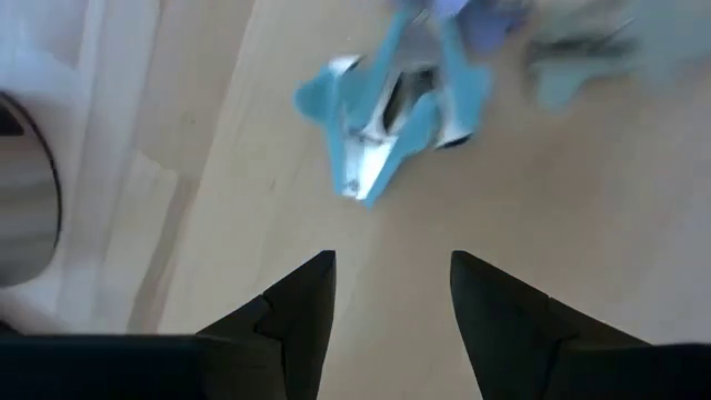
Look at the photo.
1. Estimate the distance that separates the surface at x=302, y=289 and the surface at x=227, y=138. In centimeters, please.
about 12.1 centimeters
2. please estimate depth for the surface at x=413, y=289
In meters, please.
about 0.162 meters
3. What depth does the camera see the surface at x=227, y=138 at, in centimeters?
about 17.4 centimeters
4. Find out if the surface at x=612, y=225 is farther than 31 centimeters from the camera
nope
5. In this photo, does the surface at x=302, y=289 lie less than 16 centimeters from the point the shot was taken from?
yep
